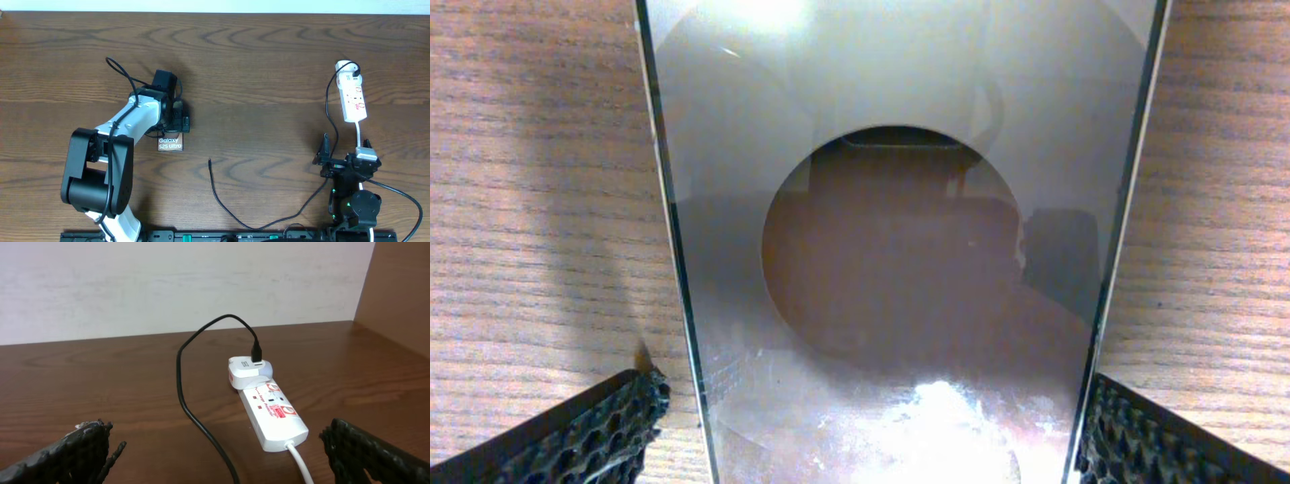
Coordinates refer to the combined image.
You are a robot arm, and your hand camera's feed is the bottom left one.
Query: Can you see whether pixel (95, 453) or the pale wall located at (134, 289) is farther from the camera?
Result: The pale wall located at (134, 289)
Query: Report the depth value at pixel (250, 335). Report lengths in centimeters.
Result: 58.8 cm
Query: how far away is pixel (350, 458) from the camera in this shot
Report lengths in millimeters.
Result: 73 mm
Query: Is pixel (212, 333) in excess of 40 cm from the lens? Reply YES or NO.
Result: YES
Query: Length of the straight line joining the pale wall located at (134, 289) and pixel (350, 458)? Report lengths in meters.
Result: 0.568 m
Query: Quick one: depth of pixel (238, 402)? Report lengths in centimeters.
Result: 35.7 cm
